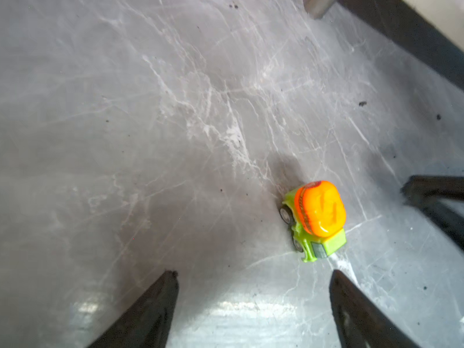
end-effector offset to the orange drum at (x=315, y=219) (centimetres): 4 right / 1 up / 3 forward
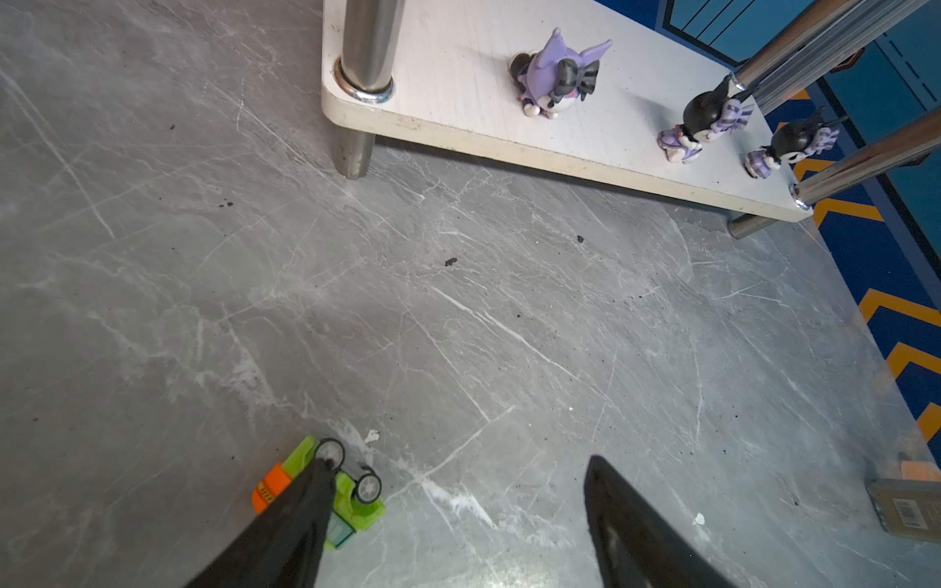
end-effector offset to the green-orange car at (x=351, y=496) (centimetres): 5 left / 5 down / 3 forward
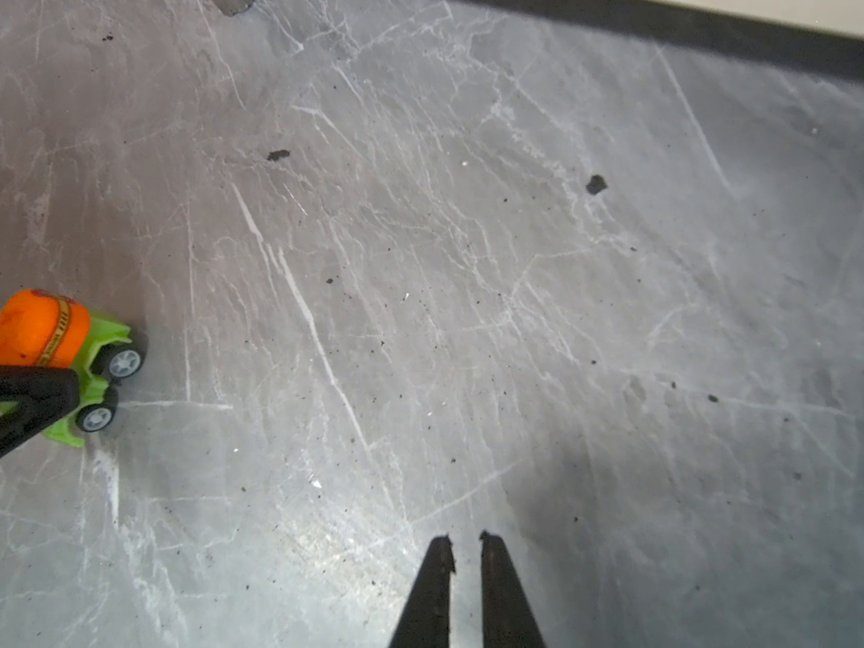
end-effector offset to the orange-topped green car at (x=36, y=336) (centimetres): 15 left / 2 up / 6 forward
